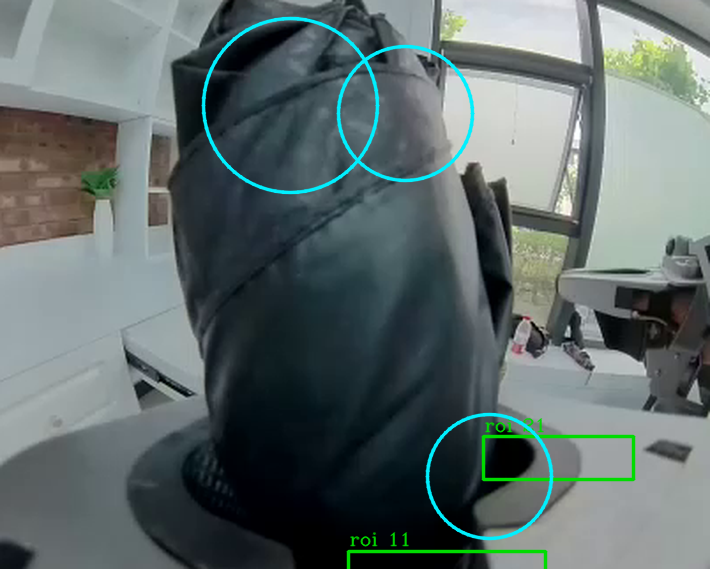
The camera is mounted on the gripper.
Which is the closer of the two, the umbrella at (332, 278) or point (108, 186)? Of the umbrella at (332, 278) and point (108, 186), the one in front from the camera's view is the umbrella at (332, 278).
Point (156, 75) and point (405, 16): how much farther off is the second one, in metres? Taking point (156, 75) as the reference, point (405, 16) is farther away by 0.266 metres.
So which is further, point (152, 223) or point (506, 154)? For point (152, 223) versus point (506, 154), the deeper object is point (506, 154).
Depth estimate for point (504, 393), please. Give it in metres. The distance from the camera to point (504, 393) comes out to 1.222 metres.
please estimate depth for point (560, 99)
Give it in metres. The z-distance from the camera to point (560, 99) is 1.095 metres.
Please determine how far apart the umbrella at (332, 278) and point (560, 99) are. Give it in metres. The straight-line distance between the umbrella at (332, 278) and point (560, 99) is 1.899 metres.
